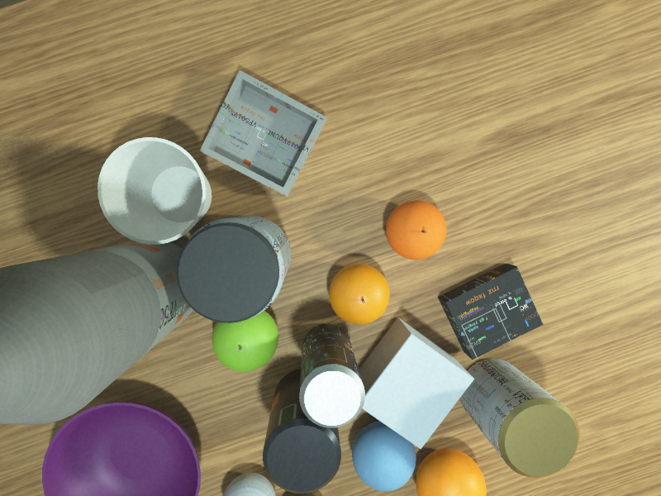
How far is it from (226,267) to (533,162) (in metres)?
0.349

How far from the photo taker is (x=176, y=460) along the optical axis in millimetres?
477

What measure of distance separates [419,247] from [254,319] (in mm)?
174

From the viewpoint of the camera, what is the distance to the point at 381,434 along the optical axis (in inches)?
17.39

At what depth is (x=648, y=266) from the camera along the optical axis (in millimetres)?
488

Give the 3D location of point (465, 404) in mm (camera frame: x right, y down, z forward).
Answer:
(145, 168, 467)

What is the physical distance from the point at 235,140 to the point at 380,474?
0.365 meters

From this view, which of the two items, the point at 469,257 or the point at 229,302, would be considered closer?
the point at 229,302

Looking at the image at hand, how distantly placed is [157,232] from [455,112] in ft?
1.073

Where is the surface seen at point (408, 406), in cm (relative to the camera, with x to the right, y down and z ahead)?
(7.6, 15.3, 42.2)

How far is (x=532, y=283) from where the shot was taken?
0.484 metres

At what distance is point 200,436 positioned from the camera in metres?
0.481

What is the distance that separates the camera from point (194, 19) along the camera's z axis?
443mm

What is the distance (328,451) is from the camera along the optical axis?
36.2 centimetres

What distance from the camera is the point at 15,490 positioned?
477 mm

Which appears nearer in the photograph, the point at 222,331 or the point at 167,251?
the point at 167,251

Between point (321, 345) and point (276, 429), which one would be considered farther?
point (321, 345)
